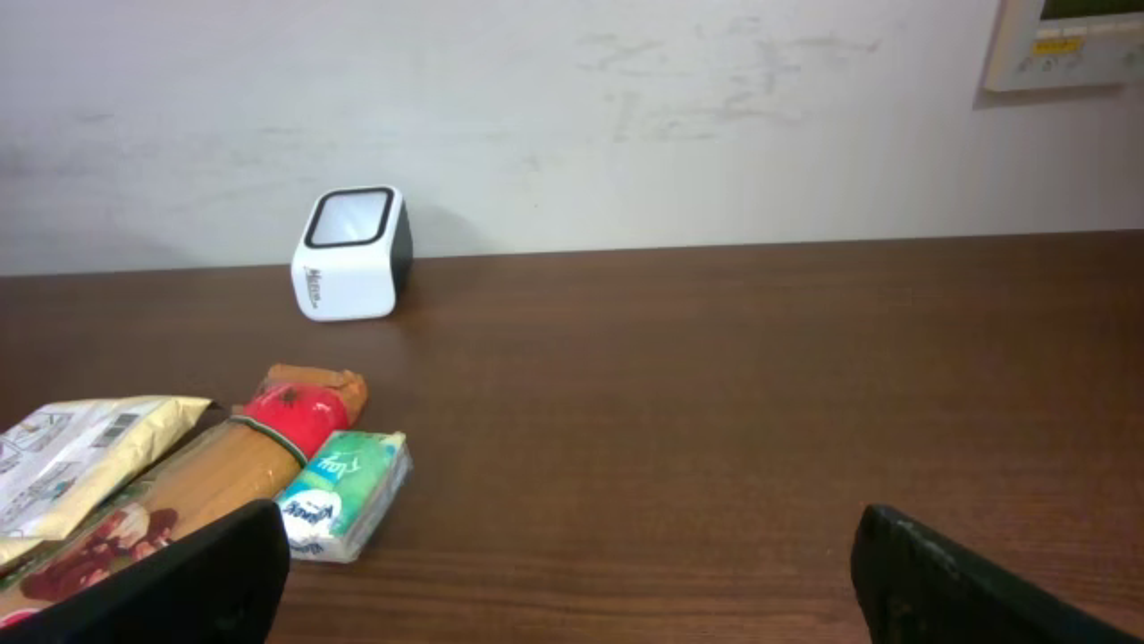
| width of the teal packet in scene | 7.4 cm |
